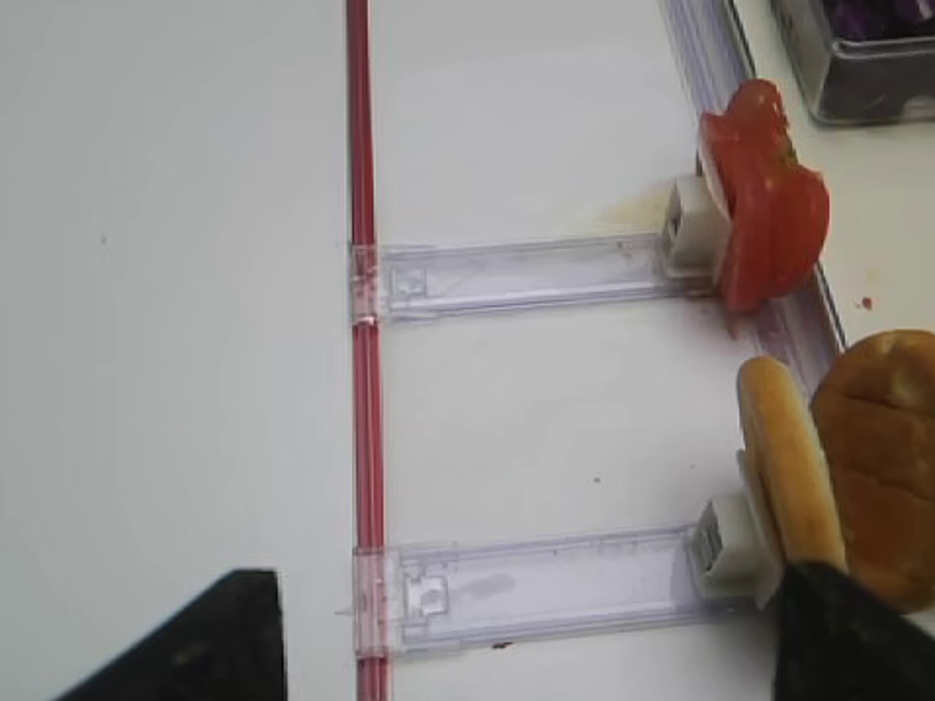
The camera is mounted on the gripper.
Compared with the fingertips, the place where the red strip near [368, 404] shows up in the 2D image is higher.
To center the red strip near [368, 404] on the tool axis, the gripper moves 0.060 metres to the left and 0.065 metres down.
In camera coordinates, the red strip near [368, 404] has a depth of 0.378 metres.
